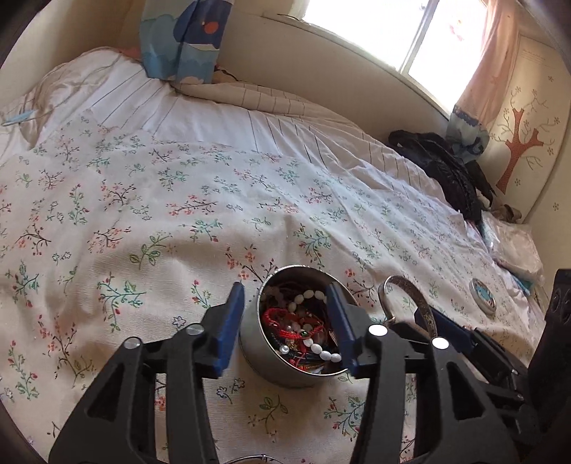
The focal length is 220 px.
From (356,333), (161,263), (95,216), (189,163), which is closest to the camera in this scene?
(356,333)

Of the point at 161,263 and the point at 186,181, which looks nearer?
the point at 161,263

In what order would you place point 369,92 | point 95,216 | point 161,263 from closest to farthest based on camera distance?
point 161,263 < point 95,216 < point 369,92

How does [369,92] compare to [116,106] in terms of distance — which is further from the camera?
[369,92]

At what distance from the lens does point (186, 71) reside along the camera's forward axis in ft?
1.813

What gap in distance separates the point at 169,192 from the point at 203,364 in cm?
24.8

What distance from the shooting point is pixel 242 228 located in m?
0.229

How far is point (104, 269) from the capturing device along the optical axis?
0.449ft

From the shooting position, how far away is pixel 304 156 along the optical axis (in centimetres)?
54.1

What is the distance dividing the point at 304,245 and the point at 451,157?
98.8 cm

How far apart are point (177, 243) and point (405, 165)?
31.26 inches

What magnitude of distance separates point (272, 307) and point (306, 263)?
0.076 metres

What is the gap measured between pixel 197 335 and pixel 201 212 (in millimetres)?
189

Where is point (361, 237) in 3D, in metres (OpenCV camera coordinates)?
(0.112, 0.008, 0.301)

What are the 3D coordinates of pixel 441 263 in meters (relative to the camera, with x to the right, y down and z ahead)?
(0.300, 0.060, 0.336)

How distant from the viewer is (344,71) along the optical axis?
0.788m

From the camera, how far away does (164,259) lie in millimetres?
172

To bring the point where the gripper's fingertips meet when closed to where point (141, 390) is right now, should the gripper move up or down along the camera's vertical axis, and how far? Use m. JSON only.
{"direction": "down", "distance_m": 0.016}

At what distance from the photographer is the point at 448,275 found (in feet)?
1.047

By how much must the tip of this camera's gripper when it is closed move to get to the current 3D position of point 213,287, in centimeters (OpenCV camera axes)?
(-6.3, 1.4, 5.5)

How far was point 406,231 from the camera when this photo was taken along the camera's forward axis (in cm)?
38.2

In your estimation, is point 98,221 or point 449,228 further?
point 449,228

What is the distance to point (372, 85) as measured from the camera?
32.95 inches

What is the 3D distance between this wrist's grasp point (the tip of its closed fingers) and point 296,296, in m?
0.075

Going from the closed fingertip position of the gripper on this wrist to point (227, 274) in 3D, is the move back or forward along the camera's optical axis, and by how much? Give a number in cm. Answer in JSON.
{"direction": "forward", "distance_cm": 7.0}

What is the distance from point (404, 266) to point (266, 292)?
24.1 centimetres

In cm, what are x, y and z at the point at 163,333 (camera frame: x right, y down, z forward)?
(-8.4, 7.1, 12.6)
